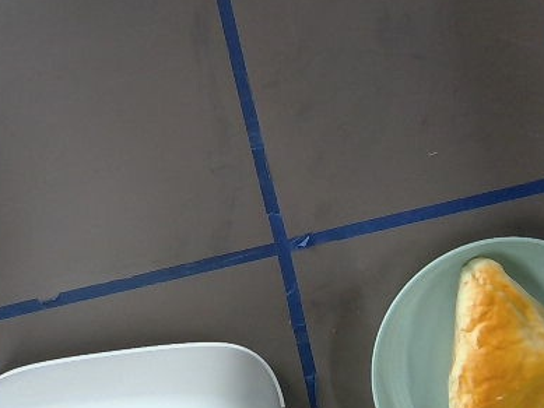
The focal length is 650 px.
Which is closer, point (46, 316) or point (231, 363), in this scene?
point (231, 363)

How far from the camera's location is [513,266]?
486 mm

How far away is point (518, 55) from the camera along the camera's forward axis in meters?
0.492

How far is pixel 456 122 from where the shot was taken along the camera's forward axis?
19.38 inches

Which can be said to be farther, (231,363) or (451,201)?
(451,201)

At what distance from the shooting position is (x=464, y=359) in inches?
18.21

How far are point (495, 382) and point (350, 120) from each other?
0.216 meters

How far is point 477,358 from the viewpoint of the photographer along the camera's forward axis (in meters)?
0.456

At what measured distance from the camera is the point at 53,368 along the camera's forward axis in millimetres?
466

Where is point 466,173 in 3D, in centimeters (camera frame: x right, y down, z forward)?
(14.6, -2.2, 49.3)

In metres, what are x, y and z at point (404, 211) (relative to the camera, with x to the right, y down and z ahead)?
(0.101, 0.006, 0.493)

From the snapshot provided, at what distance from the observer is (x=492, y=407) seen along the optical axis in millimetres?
458

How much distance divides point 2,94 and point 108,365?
218 mm

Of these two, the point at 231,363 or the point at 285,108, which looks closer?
the point at 231,363

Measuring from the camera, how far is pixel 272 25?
488mm

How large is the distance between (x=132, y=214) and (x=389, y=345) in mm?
218

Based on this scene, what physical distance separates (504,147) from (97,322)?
337mm

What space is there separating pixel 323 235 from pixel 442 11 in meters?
0.187

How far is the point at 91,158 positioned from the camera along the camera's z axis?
0.488 metres

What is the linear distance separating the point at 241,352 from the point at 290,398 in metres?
0.064

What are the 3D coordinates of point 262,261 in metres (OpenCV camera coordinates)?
(-0.008, 0.044, 0.493)
